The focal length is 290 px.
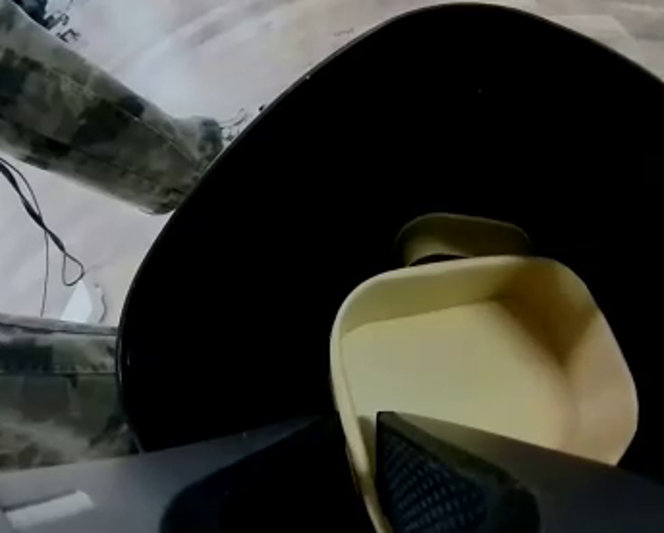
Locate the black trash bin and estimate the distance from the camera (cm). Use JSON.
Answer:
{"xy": [317, 151], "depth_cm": 12.6}

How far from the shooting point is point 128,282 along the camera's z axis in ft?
1.56

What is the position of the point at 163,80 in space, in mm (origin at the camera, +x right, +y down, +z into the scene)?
(-440, -476, 630)

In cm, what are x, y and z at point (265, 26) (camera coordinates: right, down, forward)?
(-16.2, -55.1, 56.0)

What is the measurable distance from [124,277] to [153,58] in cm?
68.3

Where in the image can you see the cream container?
(491,365)

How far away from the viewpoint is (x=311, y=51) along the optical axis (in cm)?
48.5

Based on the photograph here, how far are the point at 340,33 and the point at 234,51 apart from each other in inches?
9.99

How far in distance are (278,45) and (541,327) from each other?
664 mm

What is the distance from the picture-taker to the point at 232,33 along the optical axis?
0.59 meters

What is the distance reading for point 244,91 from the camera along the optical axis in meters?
0.51

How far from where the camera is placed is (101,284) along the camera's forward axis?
503 mm

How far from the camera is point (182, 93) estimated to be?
0.58 m

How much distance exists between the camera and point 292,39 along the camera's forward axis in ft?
1.69

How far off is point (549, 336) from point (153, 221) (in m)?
0.58

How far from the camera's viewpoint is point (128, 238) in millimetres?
505
